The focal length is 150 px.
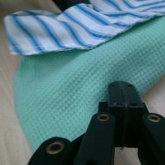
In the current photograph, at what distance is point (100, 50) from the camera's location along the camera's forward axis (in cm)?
9.2

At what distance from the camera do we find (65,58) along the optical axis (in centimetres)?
10.6

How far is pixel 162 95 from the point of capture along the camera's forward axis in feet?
0.369

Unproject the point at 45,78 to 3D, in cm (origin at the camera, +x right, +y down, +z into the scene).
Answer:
(-2.4, -0.3, 10.4)

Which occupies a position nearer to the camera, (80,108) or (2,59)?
(80,108)

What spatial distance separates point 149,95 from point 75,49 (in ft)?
0.225

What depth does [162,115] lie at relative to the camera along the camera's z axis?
106 millimetres

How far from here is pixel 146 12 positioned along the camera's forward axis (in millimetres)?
97

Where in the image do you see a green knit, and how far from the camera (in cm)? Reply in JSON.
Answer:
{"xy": [97, 89], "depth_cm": 8.9}

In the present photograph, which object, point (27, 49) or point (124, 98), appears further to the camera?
point (27, 49)

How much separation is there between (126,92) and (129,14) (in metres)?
0.062

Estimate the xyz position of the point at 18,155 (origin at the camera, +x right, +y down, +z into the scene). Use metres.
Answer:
(-0.048, 0.056, 0.122)

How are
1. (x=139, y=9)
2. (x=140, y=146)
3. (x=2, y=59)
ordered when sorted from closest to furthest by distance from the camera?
(x=140, y=146) < (x=139, y=9) < (x=2, y=59)

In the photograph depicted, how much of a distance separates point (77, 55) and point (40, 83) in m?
0.030

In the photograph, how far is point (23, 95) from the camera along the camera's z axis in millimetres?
111

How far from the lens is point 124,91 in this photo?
80mm

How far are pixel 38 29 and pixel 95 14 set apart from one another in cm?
4.2

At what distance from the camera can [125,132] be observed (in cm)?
7.1
